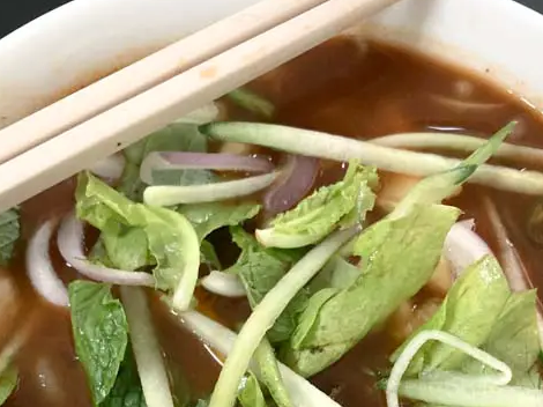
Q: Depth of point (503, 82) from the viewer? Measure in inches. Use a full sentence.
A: From the lens, point (503, 82) is about 13.8 inches away.
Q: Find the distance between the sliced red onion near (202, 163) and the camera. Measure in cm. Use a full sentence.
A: The sliced red onion near (202, 163) lies at roughly 34.2 centimeters from the camera.
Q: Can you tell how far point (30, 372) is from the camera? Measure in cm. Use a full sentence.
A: Point (30, 372) sits 33.8 centimeters from the camera.
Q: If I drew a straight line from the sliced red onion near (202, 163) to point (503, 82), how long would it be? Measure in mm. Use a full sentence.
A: In the real scene, the sliced red onion near (202, 163) and point (503, 82) are separated by 77 millimeters, point to point.
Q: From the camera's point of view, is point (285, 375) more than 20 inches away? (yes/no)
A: No
